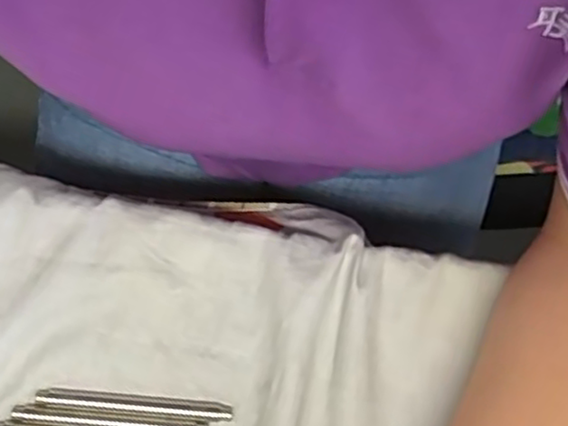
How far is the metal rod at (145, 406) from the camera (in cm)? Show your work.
Endpoints: (34, 397), (232, 412)
Real span ≈ 9.5 cm
Span in pixels = √((232 - 34)² + (412 - 397)²) = 199 px
Focal length ≈ 700 px
Distance from the camera = focal length · real span / span in pixels = 700 · 9.5 / 199 = 33.4 cm
